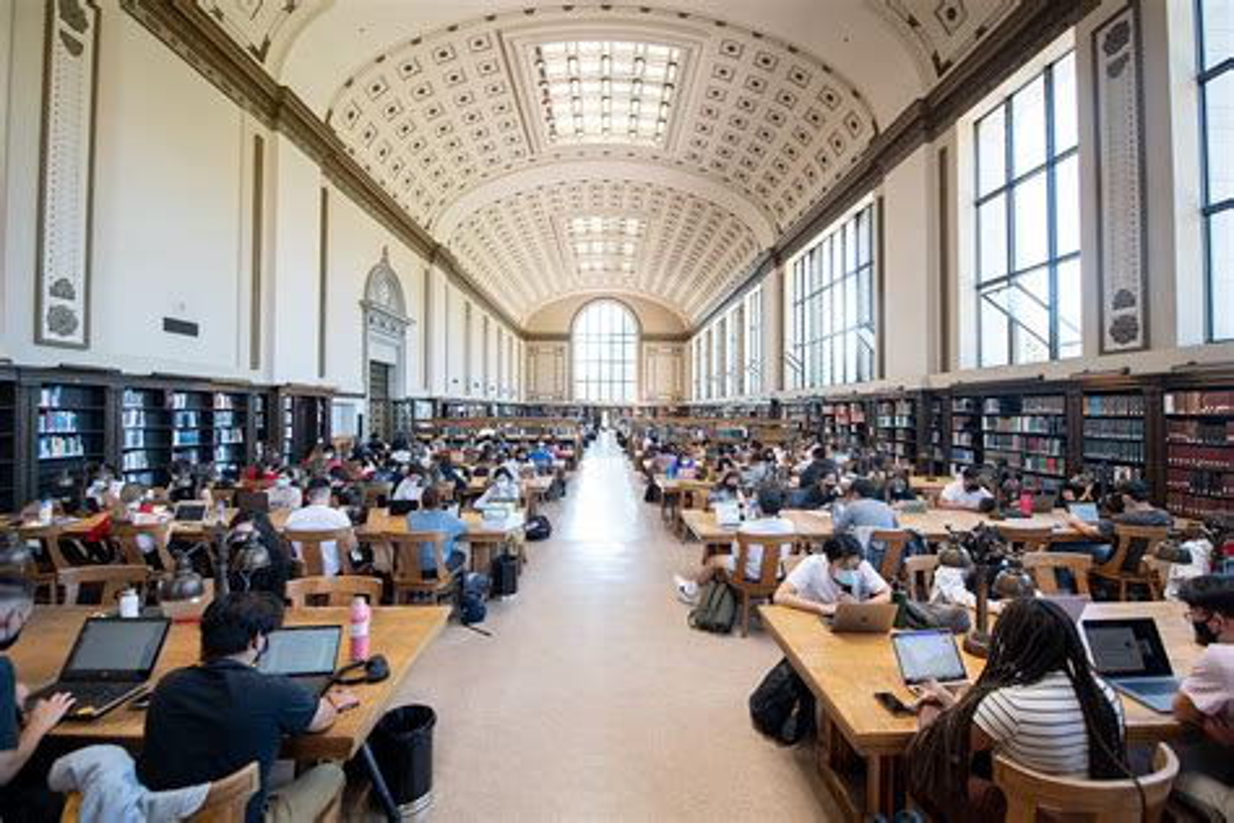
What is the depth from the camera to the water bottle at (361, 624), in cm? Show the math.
Opposite edges: (360, 595), (358, 661)
True size parallel to the image plane ≈ 24.8 cm
Size in pixels = √((360 - 358)² + (661 - 595)²) = 66 px
Focal length ≈ 610 px
Depth = focal length × true size / size in pixels = 610 × 24.8 / 66 = 229.2 cm
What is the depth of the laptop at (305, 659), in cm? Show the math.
Opposite edges: (257, 659), (338, 659)
True size parallel to the image plane ≈ 28.1 cm
Size in pixels = 338 - 257 = 81 px
Depth = focal length × true size / size in pixels = 610 × 28.1 / 81 = 211.6 cm
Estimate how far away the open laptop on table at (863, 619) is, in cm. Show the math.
Opposite edges: (832, 617), (895, 617)
True size parallel to the image plane ≈ 27.4 cm
Size in pixels = 895 - 832 = 63 px
Depth = focal length × true size / size in pixels = 610 × 27.4 / 63 = 265.3 cm
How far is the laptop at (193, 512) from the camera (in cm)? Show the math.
Opposite edges: (173, 511), (208, 511)
True size parallel to the image plane ≈ 28.8 cm
Size in pixels = 208 - 173 = 35 px
Depth = focal length × true size / size in pixels = 610 × 28.8 / 35 = 501.9 cm
